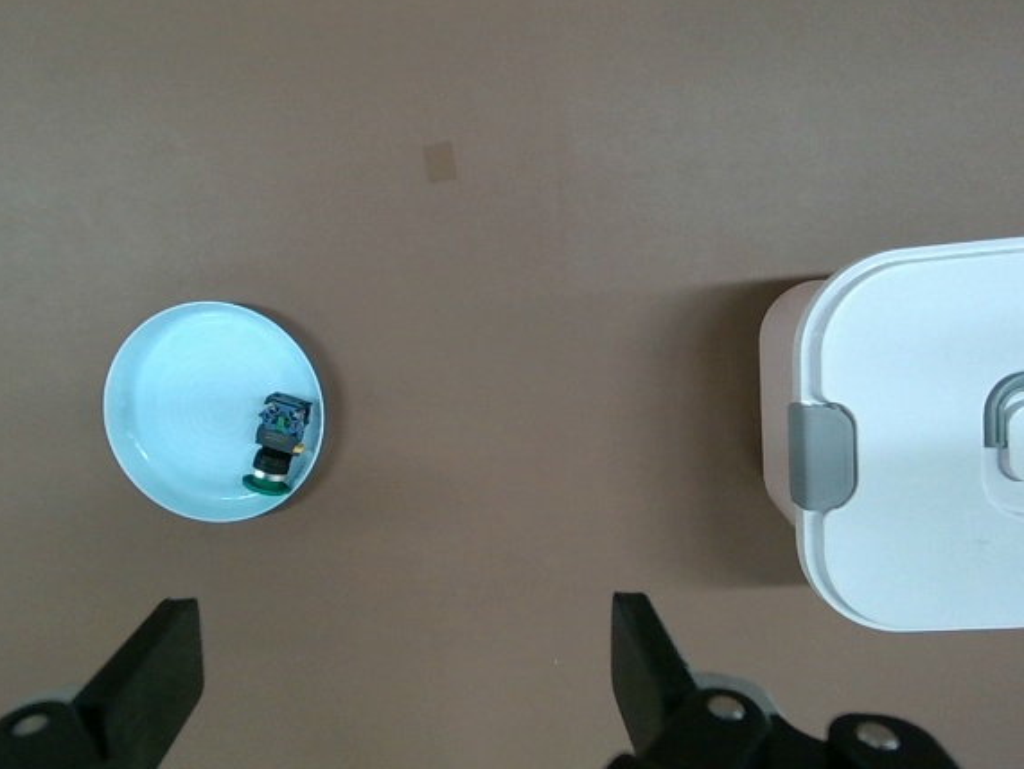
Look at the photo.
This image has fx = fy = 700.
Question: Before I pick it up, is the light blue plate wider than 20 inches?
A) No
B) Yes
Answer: A) No

